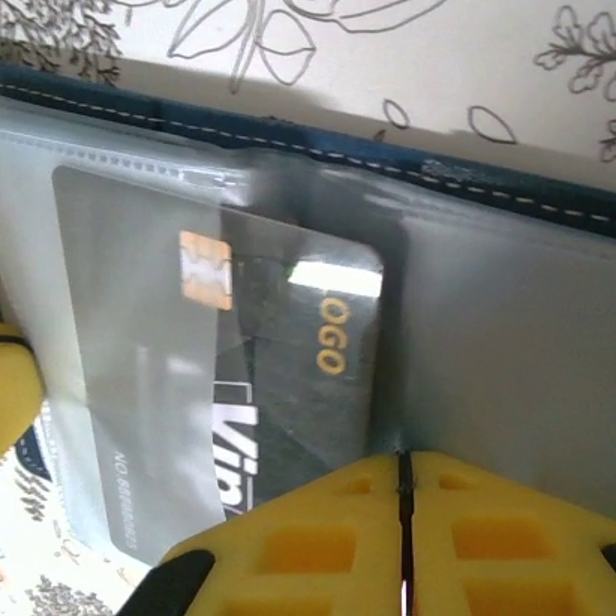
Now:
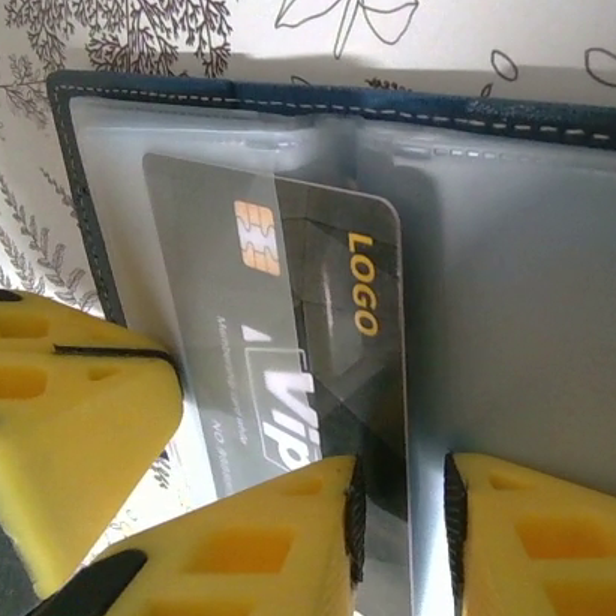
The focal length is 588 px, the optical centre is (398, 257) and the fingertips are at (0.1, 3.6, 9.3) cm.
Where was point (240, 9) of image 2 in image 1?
[131, 35]
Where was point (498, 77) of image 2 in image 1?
[390, 124]
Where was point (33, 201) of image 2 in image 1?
out of view
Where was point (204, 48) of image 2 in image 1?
[90, 70]
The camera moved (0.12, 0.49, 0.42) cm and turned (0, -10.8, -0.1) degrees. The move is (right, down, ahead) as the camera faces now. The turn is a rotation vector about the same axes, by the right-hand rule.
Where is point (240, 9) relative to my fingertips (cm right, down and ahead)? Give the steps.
Match in image 1: (131, 35)
Lens distortion: small
With the camera's turn undone = (131, 35) rotated by (0, 10.8, 0.1) degrees = (256, 49)
Shift in y = 49 - 9 = 40 px
Pixels from centre = 49 - 257 = -208 px
Depth = (focal length × move down - pixels from centre × move ahead) / shift = (588 × 0.49 - (-208) × 0.42) / 40 = (288.12 - (-87.36)) / 40 = 375.48 / 40 = 9.4 cm
Right of the camera = (x - centre x) × depth / focal length = (240 - 398) × 9.4 / 588 = -2.5 cm
Down from the camera = (y - centre y) × depth / focal length = (9 - 257) × 9.4 / 588 = -4.0 cm
Offset = (right, down, depth) - fingertips = (-2.5, -4.0, 9.4) - (0.1, 3.6, 9.3) = (-2.6, -7.6, 0.1) cm
Would the fingertips close on that exact spot? no
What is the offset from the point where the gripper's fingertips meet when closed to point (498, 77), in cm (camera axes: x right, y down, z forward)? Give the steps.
Match in image 1: (390, 124)
Lens distortion: small
With the camera's turn undone = (390, 124) rotated by (0, 10.8, 0.1) degrees = (502, 122)
Shift in y = 122 - 77 = 45 px
Pixels from centre = 122 - 257 = -135 px
Depth = (focal length × move down - pixels from centre × move ahead) / shift = (588 × 0.49 - (-135) × 0.42) / 45 = (288.12 - (-56.7)) / 45 = 344.82 / 45 = 7.7 cm
Right of the camera = (x - centre x) × depth / focal length = (498 - 398) × 7.7 / 588 = 1.3 cm
Down from the camera = (y - centre y) × depth / focal length = (77 - 257) × 7.7 / 588 = -2.4 cm
Offset = (right, down, depth) - fingertips = (1.3, -2.4, 7.7) - (0.1, 3.6, 9.3) = (1.2, -6.0, -1.6) cm
Would the fingertips close on that exact spot? no
